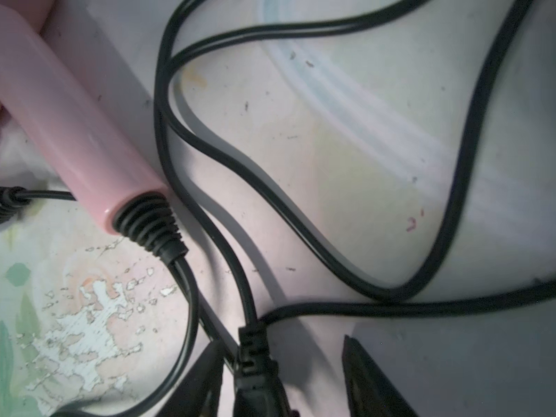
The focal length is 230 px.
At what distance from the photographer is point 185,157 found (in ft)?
0.399

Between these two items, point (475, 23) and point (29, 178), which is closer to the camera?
point (475, 23)

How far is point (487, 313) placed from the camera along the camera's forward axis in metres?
0.084

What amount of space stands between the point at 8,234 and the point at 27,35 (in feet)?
0.410

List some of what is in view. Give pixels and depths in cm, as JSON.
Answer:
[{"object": "black plug", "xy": [253, 357], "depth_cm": 8.9}, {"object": "pink dryer", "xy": [59, 126], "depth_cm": 10.2}]

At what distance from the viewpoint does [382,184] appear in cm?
9.5

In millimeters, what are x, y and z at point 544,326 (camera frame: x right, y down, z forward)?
(91, 37, 79)

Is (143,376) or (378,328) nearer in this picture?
(378,328)

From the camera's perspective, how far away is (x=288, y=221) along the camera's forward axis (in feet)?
0.343

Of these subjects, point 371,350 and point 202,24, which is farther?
point 202,24

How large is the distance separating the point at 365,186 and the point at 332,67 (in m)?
0.050

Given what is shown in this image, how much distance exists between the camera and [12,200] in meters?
0.140

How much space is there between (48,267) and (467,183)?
0.231 meters

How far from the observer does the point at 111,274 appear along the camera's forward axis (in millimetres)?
133

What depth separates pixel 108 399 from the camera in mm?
131

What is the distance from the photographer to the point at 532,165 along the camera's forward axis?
83mm

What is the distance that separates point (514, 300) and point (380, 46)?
101mm

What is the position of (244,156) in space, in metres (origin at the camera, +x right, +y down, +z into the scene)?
(-0.016, -0.023, 0.113)
